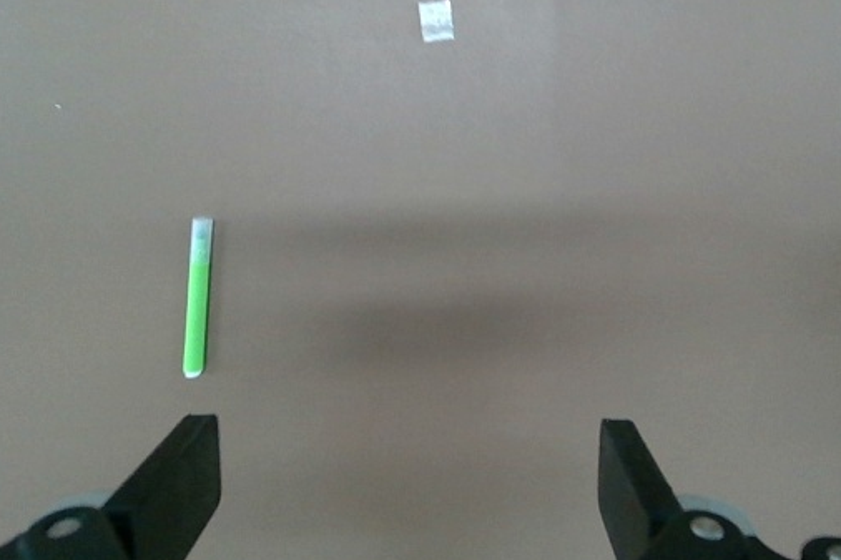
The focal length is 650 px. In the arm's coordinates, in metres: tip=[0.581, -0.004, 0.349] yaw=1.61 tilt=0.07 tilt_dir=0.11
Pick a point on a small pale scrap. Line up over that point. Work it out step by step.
Small pale scrap: at (437, 25)
Where the gripper would land: (437, 195)
Gap right in the picture ~ 0.004 m
Gap up in the picture ~ 0.133 m
Picture right, in the arm's axes = (cos(yaw), sin(yaw)) = (cos(1.61), sin(1.61)) = (-0.039, 0.999)
Picture up, in the arm's axes = (-sin(yaw), cos(yaw)) = (-0.999, -0.039)
Move = gap right * picture right + gap up * picture up = 0.004 * (-0.039, 0.999) + 0.133 * (-0.999, -0.039) = (-0.133, -0.001) m
New position = tip + move = (0.581, -0.004) + (-0.133, -0.001) = (0.448, -0.005) m
Distance to move = sqrt((-0.133)**2 + (-0.001)**2) = 0.133 m
Already lined up (within 0.02 m)? 0.133 >= 0.02, so no
